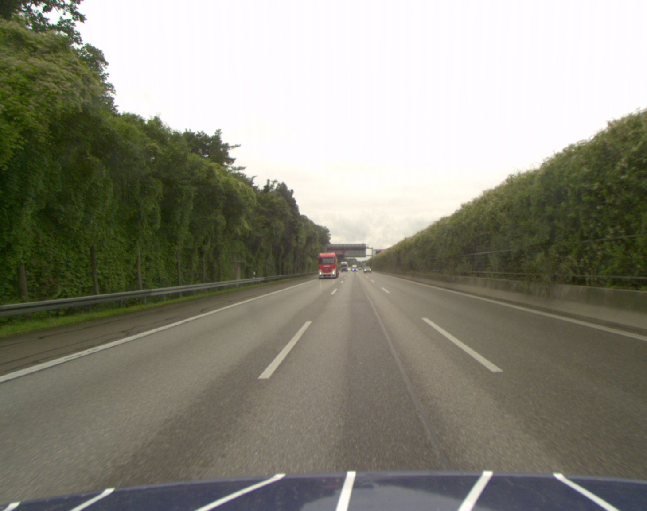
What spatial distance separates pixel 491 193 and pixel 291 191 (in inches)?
1598

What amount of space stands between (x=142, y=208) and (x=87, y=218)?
382 centimetres

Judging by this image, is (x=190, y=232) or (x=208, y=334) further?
(x=190, y=232)

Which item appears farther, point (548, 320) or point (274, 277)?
point (274, 277)

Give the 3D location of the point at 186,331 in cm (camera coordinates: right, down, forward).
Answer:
(-371, 212, 1141)

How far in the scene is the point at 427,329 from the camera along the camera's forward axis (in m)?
10.1

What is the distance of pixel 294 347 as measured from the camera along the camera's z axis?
8.55 meters

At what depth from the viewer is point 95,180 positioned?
1617 centimetres

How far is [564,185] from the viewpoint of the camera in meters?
11.6

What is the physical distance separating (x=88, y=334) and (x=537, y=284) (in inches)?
541

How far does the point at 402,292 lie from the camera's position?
77.9ft

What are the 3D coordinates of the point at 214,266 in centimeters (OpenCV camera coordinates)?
(-827, 89, 3209)

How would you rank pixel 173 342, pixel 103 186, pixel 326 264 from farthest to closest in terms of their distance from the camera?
pixel 326 264, pixel 103 186, pixel 173 342

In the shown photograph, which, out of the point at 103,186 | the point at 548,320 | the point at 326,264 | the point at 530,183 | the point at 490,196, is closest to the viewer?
the point at 548,320

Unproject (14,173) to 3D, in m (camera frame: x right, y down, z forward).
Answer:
(-9.22, -2.42, 13.02)

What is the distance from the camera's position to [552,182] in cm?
1242

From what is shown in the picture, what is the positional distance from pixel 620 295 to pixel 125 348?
1186cm

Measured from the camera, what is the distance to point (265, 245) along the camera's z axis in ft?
149

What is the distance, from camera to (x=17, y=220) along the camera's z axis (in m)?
13.2

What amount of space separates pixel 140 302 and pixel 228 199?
10.3 metres

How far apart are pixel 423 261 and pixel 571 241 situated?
2589cm

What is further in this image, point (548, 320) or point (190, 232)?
point (190, 232)

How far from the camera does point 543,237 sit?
13149 millimetres
